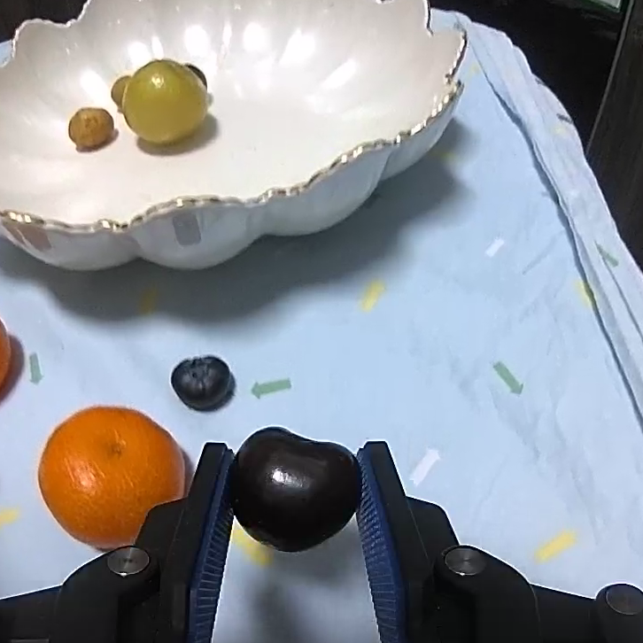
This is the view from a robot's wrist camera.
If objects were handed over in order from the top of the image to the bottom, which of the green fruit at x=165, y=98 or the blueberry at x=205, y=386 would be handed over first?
the green fruit
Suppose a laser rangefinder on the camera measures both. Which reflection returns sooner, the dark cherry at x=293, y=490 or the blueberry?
the dark cherry
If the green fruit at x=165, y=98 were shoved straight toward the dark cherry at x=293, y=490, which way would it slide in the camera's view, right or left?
right
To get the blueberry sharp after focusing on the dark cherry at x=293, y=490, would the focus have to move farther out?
yes
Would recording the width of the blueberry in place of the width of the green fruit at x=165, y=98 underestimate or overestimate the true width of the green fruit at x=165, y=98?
underestimate
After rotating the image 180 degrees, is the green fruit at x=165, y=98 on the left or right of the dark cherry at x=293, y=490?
right
